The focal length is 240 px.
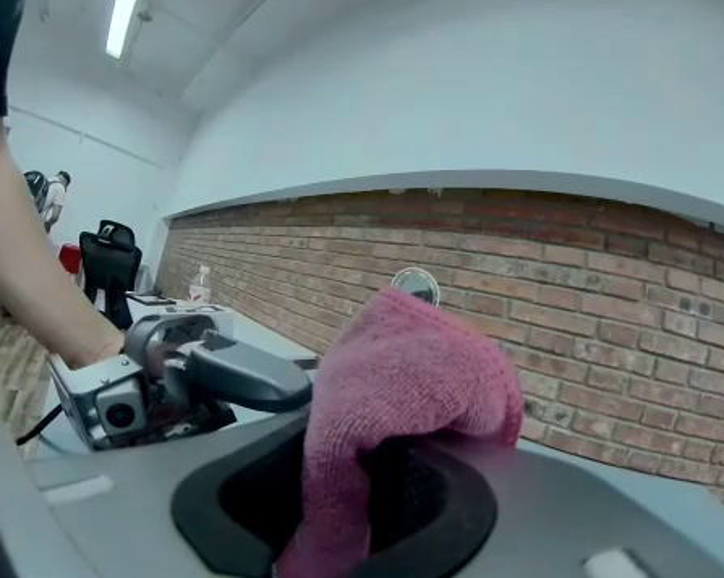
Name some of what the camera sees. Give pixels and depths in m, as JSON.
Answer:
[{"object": "pink cloth", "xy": [410, 373], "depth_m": 0.083}]

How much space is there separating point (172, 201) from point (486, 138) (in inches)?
138.02

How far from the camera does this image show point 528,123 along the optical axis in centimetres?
54.4

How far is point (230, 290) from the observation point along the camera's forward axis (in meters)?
1.43

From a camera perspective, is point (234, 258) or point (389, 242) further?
point (234, 258)

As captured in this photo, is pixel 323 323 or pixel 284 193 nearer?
pixel 323 323

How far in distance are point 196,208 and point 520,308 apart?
2.42 metres

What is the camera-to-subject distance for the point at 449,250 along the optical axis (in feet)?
2.44

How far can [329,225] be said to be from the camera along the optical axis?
1052 millimetres

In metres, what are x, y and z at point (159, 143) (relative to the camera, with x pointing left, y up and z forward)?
(2.935, 2.192, 2.605)

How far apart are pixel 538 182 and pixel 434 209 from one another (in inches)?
13.04

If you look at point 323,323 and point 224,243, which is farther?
point 224,243

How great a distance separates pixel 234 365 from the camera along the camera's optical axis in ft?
0.38

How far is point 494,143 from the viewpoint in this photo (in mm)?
590

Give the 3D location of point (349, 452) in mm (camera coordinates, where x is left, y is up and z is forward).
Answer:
(4, -58, 76)

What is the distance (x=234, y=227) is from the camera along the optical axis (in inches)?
62.44

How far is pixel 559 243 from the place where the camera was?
0.57 metres

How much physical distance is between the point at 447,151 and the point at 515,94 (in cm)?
29.7
